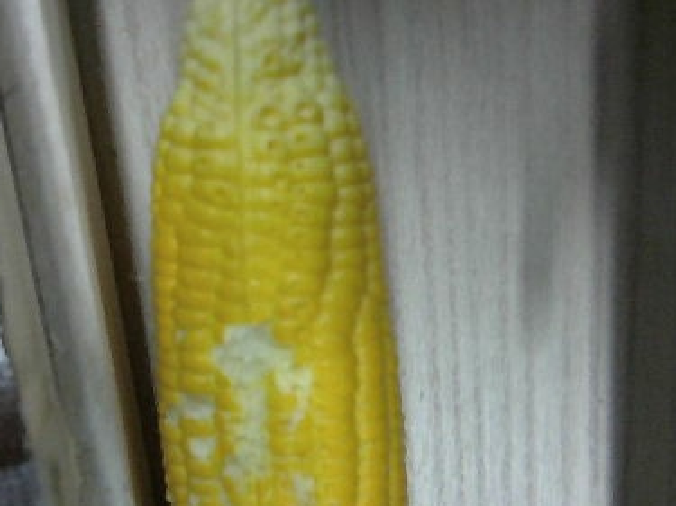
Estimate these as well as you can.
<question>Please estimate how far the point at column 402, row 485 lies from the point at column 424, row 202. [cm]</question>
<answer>6.5</answer>
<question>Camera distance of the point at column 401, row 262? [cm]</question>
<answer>19.5</answer>
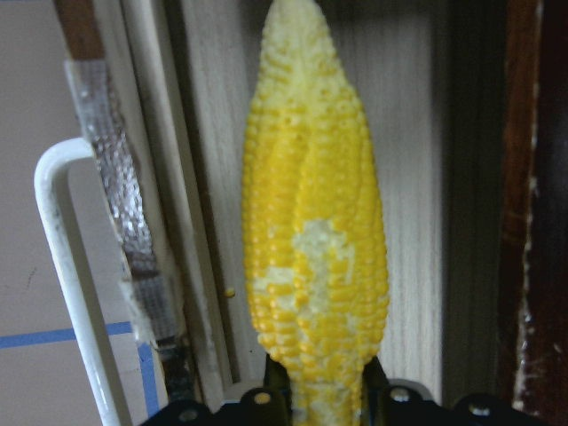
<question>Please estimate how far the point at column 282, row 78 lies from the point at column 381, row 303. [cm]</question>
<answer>7.4</answer>
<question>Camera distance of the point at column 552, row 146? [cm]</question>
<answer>11.0</answer>
